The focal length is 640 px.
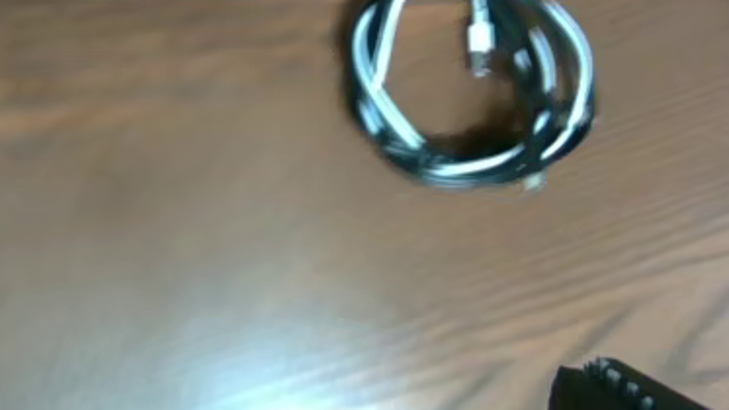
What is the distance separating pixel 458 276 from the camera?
1.135 ft

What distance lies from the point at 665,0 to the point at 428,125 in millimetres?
168

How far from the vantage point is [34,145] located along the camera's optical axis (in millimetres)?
275

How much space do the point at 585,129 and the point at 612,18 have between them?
0.258 feet

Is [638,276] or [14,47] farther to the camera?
[638,276]

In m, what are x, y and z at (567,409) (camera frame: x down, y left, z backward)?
(0.033, -0.032, -0.110)

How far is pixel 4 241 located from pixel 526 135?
257mm

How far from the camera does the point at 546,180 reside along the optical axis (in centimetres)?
36.3

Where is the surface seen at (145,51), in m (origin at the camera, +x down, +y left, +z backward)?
(-0.074, 0.105, -0.291)

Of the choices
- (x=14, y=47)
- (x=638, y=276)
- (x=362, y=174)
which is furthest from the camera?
(x=638, y=276)

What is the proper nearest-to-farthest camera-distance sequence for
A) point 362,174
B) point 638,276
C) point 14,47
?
point 14,47
point 362,174
point 638,276

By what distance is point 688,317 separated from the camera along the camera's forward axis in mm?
394

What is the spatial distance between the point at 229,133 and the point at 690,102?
0.270 metres

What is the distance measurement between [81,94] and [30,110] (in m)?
0.024

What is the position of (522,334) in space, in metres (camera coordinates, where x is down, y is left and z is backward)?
(0.069, -0.082, -0.358)

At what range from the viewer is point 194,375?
300 millimetres

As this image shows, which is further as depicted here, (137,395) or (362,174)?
(362,174)

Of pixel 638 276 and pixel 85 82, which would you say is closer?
pixel 85 82

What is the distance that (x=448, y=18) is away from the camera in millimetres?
344

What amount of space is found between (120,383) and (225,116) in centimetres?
13.7

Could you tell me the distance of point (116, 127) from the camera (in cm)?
28.7

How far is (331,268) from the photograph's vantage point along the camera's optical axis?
323mm

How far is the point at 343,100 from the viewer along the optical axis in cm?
32.5
